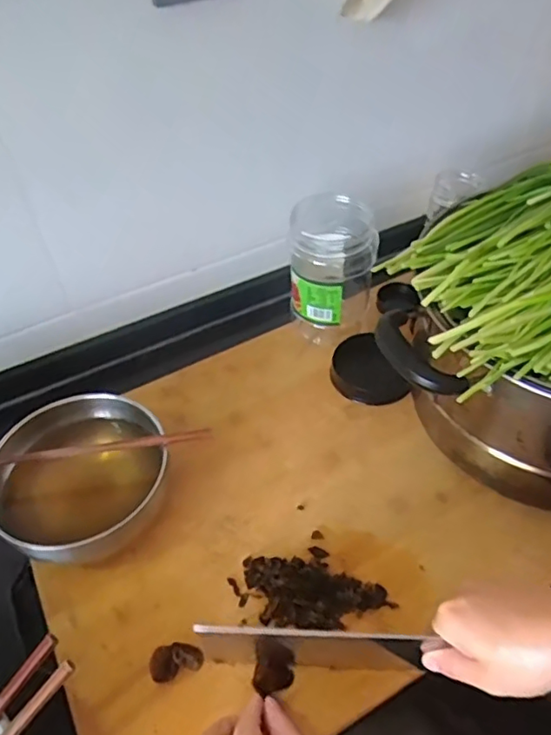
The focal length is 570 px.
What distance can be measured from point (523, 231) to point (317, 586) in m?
0.322

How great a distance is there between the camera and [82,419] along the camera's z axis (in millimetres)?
536

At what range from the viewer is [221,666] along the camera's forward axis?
1.428 feet

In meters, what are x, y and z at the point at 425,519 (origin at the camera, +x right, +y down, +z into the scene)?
(0.136, 0.137, 0.518)

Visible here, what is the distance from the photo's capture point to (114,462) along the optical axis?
538 mm

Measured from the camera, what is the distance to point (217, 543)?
51.0cm

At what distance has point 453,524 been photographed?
1.679ft

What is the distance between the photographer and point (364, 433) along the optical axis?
22.67 inches

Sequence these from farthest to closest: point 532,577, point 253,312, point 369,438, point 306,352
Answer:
point 253,312
point 306,352
point 369,438
point 532,577

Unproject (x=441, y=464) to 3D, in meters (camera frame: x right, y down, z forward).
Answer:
(0.156, 0.091, 0.537)

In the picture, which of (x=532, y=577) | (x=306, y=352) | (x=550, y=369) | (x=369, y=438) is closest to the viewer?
(x=550, y=369)

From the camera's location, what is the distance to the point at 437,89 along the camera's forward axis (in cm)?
92.4

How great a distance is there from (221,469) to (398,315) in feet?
0.752

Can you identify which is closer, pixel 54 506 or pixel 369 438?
pixel 54 506

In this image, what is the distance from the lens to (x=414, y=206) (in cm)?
81.7

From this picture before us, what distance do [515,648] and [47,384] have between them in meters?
0.554

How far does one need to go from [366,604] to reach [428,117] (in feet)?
2.754

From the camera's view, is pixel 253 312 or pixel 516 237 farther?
pixel 253 312

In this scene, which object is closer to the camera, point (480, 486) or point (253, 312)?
point (480, 486)

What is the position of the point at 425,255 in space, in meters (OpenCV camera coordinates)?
(0.120, -0.090, 0.459)

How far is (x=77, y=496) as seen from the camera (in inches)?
20.55

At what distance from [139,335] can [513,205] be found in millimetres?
445

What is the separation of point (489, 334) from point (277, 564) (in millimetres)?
256
